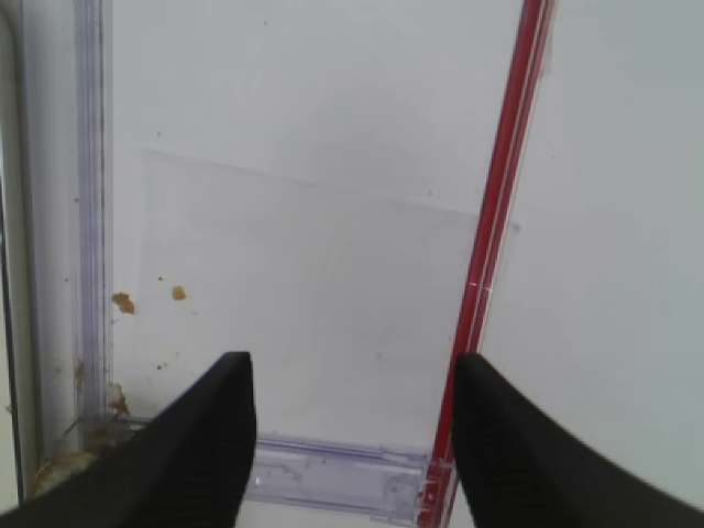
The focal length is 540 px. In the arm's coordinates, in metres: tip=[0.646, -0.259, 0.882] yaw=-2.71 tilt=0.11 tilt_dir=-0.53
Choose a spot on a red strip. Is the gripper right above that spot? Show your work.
Red strip: pixel (524, 72)
Where the gripper would land: (369, 249)
Offset right in the image ≈ 0.058 m
Offset up in the image ≈ 0.071 m
Image right, in the arm's axes = (cos(yaw), sin(yaw)) = (cos(-2.71), sin(-2.71)) = (-0.908, -0.418)
Image up, in the arm's axes = (-sin(yaw), cos(yaw)) = (0.418, -0.908)
Move = offset right * image right + offset up * image up = 0.058 * (-0.908, -0.418) + 0.071 * (0.418, -0.908) = (-0.023, -0.089) m
Target = tip + move = (0.646, -0.259) + (-0.023, -0.089) = (0.623, -0.348) m
Length of the move = sqrt((-0.023)^2 + (-0.089)^2) = 0.092 m
Lined up (within 0.02 m)? 0.092 >= 0.02, so no
